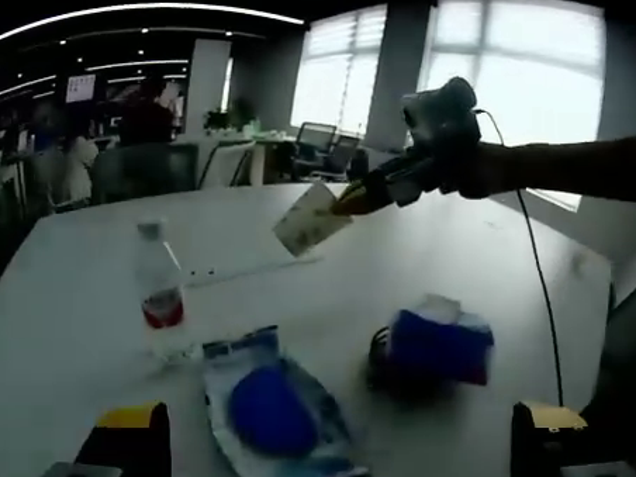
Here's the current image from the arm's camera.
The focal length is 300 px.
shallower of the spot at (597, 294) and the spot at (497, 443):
The spot at (497, 443).
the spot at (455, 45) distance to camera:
198.1 centimeters.
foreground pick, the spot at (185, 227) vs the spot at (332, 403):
The spot at (332, 403).
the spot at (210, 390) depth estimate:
28.3 centimeters.
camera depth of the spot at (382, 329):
37.2 centimeters.
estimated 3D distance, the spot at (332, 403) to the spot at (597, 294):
77.6 centimeters.
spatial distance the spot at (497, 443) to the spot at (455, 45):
276.5 centimeters.
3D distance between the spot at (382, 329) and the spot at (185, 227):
53.1 centimeters.
